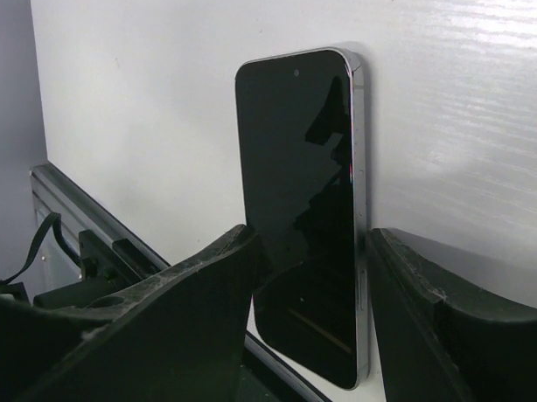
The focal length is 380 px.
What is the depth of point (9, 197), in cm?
48.9
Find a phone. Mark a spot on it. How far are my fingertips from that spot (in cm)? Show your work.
Where the fingertips would meet: at (311, 237), depth ≈ 14.9 cm
Phone: at (298, 89), depth ≈ 15.3 cm
Ahead = object depth - fingertip depth = 15.3 - 14.9 = 0.4 cm
Right of the fingertips ≈ -0.5 cm
Down from the fingertips ≈ -5.9 cm
Straight-line distance = √(ahead² + right² + down²) = √(0.4² + (-0.5)² + (-5.9)²) = 5.9 cm
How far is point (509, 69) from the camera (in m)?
0.11
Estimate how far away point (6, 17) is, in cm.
43.2
